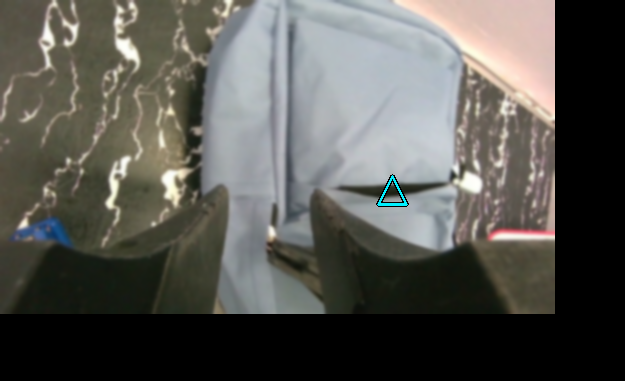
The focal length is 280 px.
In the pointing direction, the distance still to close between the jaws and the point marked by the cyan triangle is 7.3cm.
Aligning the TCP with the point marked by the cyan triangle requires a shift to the right.
